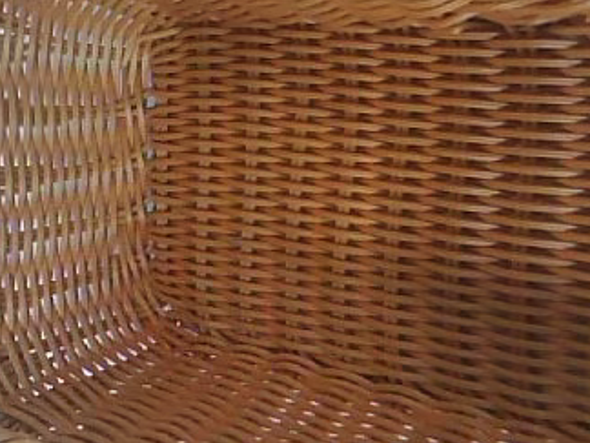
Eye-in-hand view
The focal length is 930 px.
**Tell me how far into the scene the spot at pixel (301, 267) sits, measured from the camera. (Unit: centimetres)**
About 33.7 centimetres

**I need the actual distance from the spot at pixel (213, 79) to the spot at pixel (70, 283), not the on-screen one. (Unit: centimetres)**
About 9.7 centimetres

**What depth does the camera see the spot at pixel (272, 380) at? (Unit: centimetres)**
About 33.6 centimetres

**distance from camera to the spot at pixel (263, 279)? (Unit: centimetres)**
About 34.7 centimetres

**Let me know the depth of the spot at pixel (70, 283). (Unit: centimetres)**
About 36.4 centimetres

